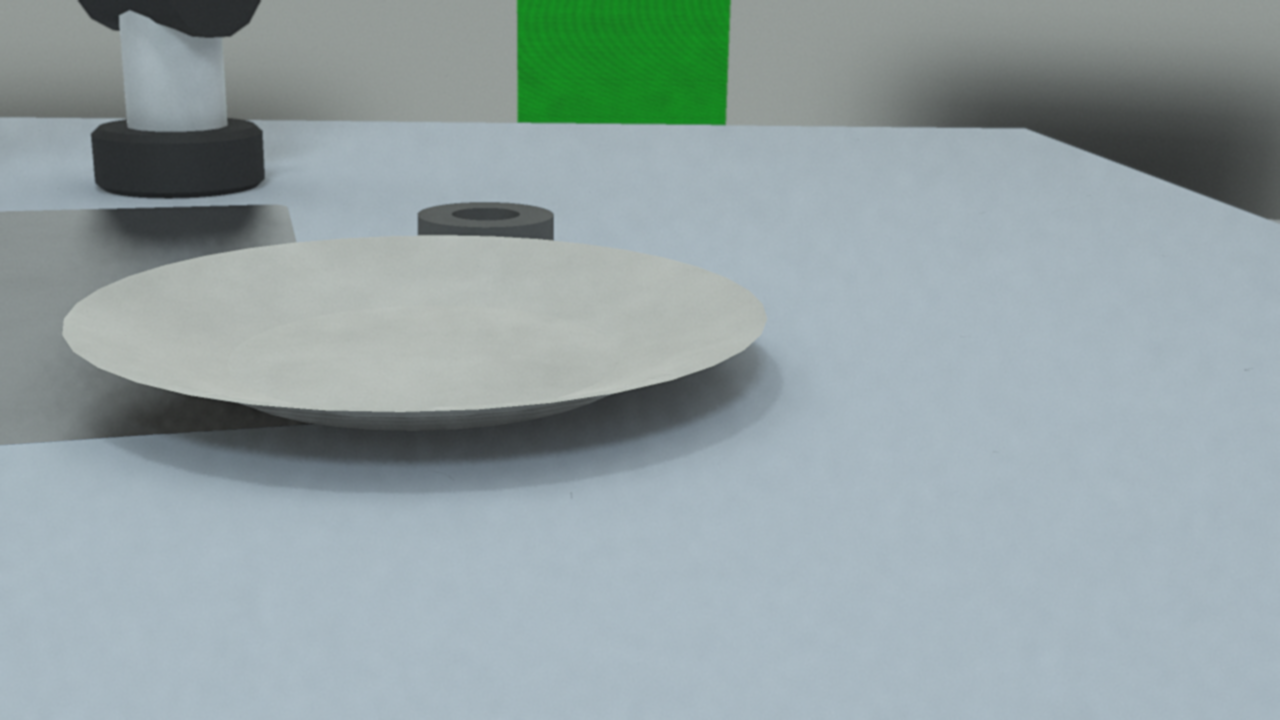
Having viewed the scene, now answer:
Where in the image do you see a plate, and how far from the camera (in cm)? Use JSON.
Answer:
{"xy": [415, 328], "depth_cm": 52.7}

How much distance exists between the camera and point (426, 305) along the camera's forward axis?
560mm

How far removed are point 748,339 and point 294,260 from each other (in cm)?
20.9

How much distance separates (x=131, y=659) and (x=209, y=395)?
0.110 metres

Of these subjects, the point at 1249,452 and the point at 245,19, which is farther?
the point at 245,19

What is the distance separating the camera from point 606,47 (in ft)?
11.982

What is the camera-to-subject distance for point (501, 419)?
1.403 ft

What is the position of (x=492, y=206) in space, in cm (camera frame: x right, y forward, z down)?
(-7.1, 68.6, -7.4)

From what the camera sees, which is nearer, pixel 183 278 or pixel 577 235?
pixel 183 278

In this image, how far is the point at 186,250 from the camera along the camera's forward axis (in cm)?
66.4

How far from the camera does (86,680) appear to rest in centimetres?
28.4

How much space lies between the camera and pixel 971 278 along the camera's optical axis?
0.645 meters

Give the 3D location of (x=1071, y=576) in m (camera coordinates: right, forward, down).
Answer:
(0.103, 0.342, 0.052)

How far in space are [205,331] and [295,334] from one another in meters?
0.032

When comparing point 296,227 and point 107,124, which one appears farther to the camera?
point 107,124

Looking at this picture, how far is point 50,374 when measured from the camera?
0.477 meters

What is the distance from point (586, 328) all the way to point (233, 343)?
127 mm

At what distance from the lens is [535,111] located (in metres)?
3.682
